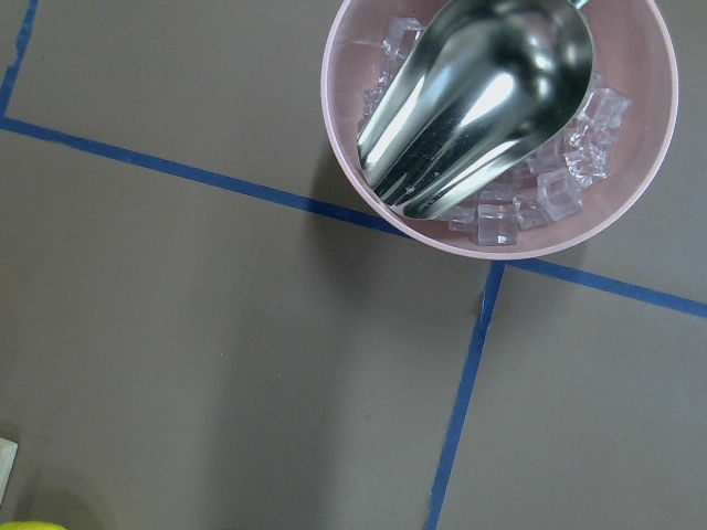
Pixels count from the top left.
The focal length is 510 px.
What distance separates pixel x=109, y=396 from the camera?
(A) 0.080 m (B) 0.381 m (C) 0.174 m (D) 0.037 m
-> (B) 0.381 m
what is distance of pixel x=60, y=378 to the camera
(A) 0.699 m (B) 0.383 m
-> (B) 0.383 m
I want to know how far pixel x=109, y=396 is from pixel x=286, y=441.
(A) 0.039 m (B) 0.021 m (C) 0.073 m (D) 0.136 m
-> (D) 0.136 m
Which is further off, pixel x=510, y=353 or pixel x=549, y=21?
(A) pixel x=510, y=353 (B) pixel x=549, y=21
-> (A) pixel x=510, y=353
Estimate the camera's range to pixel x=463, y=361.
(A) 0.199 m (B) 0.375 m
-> (B) 0.375 m
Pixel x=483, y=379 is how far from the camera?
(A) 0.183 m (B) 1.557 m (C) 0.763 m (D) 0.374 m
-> (D) 0.374 m
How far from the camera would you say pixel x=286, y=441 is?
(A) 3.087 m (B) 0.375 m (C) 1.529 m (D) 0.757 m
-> (B) 0.375 m
